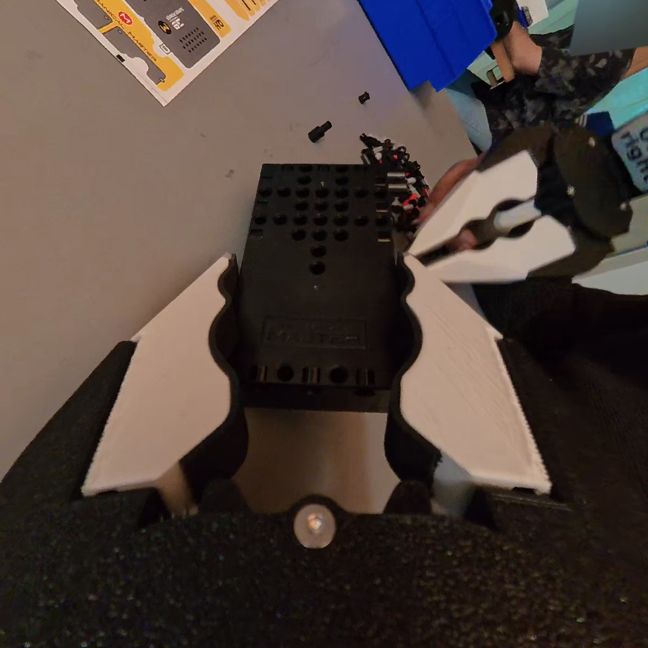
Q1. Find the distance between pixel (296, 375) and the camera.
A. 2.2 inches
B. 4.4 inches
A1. B.

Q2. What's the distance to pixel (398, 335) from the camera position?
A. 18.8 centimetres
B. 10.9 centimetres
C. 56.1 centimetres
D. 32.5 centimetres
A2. B.

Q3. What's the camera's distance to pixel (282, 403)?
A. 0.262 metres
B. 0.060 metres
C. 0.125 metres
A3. C.

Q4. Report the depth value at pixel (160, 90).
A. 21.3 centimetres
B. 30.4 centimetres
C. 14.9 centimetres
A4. C.

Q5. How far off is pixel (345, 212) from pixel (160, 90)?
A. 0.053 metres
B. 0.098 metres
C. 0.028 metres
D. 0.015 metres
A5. B.

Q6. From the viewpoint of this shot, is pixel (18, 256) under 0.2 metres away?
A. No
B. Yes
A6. B.

